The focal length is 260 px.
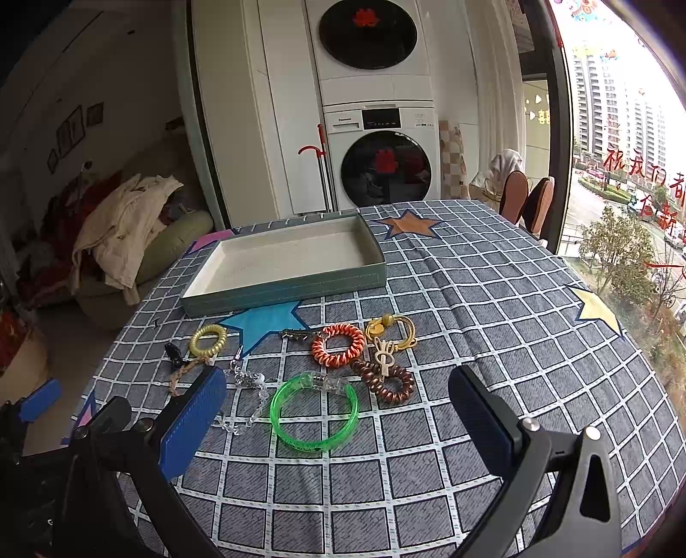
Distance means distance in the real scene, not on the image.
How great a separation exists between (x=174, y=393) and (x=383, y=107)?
143.7 cm

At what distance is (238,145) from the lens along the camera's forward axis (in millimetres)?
1006

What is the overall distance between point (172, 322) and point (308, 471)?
30.8 cm

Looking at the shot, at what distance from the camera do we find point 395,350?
0.833ft

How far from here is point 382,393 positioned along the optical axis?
0.205 metres

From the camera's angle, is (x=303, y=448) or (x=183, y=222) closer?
(x=303, y=448)

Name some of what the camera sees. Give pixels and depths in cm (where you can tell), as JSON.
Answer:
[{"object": "brown coil", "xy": [386, 382], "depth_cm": 22.7}, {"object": "yellow coil", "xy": [208, 340], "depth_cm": 30.5}, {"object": "bench", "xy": [493, 301], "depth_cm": 29.2}, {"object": "orange coil", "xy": [339, 344], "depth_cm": 27.5}, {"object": "green bangle", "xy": [315, 414]}, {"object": "empty tray", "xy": [283, 275]}]

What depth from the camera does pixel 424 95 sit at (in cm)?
103.5

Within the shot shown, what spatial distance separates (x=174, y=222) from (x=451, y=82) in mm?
1715

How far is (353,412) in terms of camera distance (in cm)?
19.4

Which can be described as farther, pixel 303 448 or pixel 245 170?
pixel 245 170

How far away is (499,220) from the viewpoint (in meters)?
0.487

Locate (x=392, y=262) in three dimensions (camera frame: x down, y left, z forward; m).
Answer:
(-0.048, -0.087, 0.399)

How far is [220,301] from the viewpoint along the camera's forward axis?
1.105ft

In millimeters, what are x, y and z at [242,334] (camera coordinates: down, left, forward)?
(51, 114, 308)

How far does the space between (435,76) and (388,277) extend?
4.921 feet

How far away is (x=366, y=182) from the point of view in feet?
4.418

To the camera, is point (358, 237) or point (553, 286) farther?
point (358, 237)
